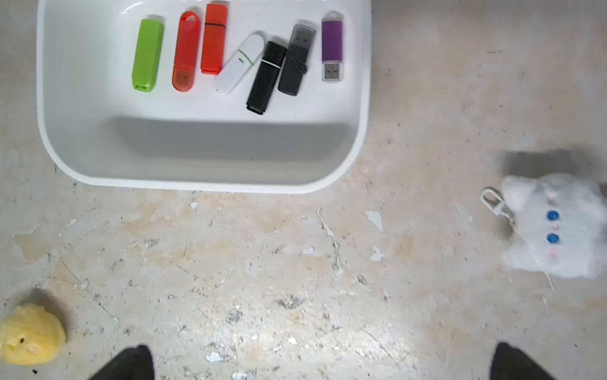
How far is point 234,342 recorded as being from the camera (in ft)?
1.08

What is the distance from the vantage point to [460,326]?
30.0 centimetres

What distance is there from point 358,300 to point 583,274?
0.16 meters

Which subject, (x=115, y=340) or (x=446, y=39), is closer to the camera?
(x=446, y=39)

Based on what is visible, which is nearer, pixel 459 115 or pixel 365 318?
pixel 459 115

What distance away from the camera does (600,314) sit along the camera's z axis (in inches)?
11.21

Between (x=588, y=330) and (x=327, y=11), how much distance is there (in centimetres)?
31.8

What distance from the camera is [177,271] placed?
33.0 centimetres

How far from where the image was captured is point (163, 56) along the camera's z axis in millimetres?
311

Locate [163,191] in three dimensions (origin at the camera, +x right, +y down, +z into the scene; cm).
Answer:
(-12.7, 0.1, 32.5)

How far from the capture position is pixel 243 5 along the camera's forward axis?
29.7 centimetres

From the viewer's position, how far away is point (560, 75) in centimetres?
27.2

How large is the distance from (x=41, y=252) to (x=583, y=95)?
0.49m

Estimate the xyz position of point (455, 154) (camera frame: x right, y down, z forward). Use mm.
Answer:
(124, -28, 288)

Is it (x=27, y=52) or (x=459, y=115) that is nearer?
(x=459, y=115)

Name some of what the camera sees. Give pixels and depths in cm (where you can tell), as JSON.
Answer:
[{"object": "box", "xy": [208, 180]}, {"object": "purple flash drive", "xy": [332, 44], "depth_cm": 28.4}]

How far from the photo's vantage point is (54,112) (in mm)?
257

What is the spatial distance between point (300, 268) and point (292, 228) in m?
0.03
